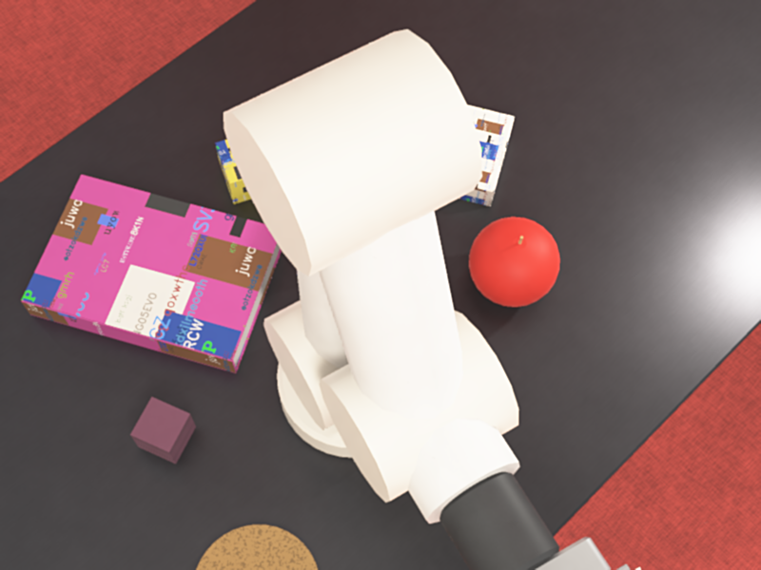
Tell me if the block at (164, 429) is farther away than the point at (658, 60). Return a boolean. False
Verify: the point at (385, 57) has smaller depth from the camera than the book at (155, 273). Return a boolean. True
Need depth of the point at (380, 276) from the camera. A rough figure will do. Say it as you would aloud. Fifty-seven centimetres
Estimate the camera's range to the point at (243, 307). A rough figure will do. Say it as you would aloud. Eighty-eight centimetres
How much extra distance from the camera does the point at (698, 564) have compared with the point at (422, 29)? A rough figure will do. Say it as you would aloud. Seventy-two centimetres
